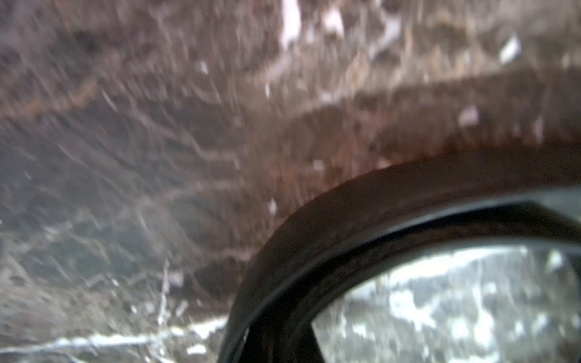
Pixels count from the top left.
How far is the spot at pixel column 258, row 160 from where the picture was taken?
3.2 in.
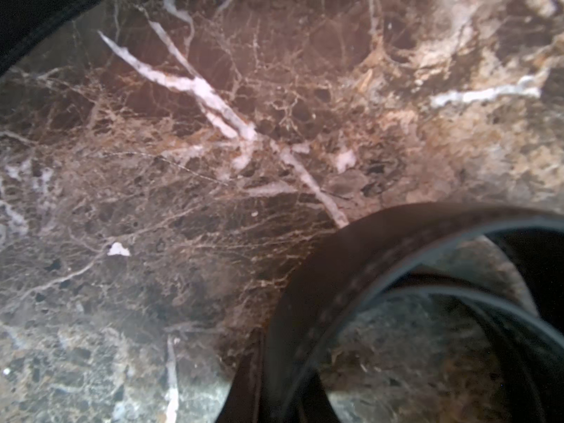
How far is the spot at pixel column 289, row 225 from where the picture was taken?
3.8 in.
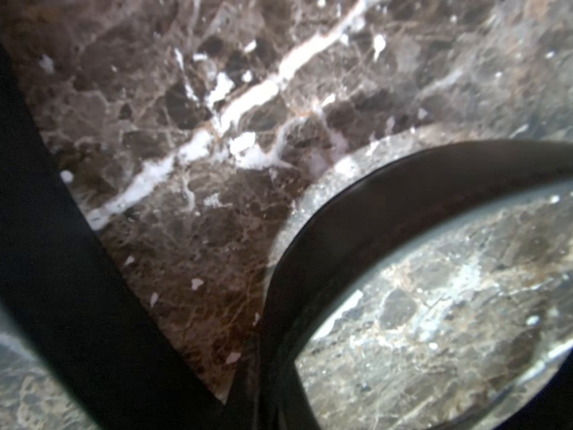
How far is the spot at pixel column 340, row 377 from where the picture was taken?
4.2 in.
